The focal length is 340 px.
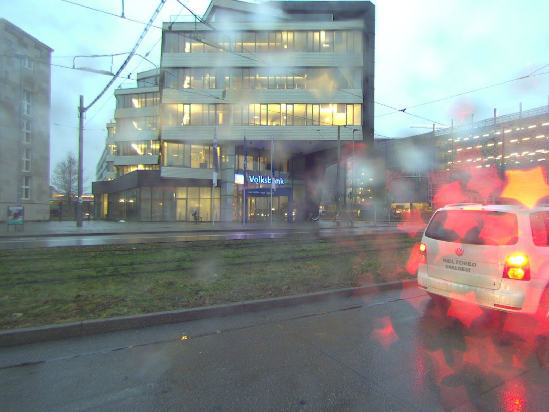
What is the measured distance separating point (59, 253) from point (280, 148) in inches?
1273

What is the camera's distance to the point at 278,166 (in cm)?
4128

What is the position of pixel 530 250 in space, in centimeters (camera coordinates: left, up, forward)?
(-328, -54, 421)

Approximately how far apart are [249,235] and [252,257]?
679cm

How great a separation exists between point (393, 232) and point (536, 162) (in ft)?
229

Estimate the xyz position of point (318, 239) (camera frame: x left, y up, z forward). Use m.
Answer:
(-2.01, -1.48, 15.46)

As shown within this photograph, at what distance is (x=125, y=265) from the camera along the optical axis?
8.14 m

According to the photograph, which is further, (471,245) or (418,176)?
(418,176)

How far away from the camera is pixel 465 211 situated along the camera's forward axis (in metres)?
4.82

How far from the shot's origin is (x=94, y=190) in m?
54.5

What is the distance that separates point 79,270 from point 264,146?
110 ft

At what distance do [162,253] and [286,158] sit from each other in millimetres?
37770

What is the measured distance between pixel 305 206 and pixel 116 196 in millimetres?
26884

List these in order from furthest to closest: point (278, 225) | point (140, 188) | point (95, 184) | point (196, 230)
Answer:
point (95, 184)
point (140, 188)
point (278, 225)
point (196, 230)

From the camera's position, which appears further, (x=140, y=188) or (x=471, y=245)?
(x=140, y=188)

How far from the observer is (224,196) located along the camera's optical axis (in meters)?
36.3

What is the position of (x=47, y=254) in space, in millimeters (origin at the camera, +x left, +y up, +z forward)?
(6621, -1356, 10098)

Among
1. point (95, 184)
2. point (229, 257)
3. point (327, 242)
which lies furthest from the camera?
point (95, 184)

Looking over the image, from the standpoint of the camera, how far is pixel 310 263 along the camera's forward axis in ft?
26.9

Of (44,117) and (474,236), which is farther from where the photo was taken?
(44,117)

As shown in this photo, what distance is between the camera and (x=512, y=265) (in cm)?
417

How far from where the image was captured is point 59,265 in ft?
26.2

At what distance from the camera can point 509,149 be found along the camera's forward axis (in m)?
77.5
